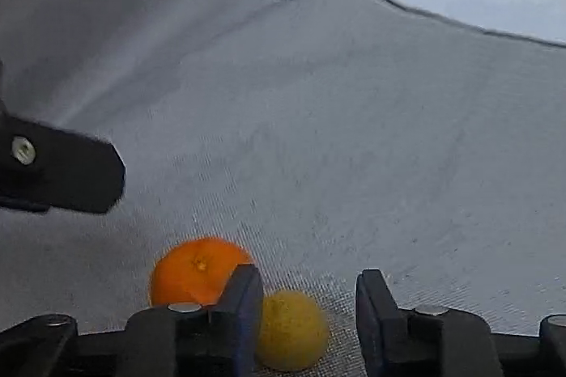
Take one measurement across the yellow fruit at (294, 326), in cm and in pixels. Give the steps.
True span ≈ 2.8 cm
Opposite edges: (290, 372), (298, 291)
Span in pixels = √((298 - 290)² + (372 - 291)²) = 81 px
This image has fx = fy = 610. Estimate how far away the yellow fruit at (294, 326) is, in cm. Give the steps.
Depth = focal length · true span / span in pixels = 610 · 2.8 / 81 = 21.1 cm
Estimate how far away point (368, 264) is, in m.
0.23
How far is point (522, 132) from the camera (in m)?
0.28
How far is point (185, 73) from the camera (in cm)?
31.9
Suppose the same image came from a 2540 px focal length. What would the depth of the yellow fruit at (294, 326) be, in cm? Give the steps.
Depth = focal length · true span / span in pixels = 2540 · 2.8 / 81 = 87.8 cm
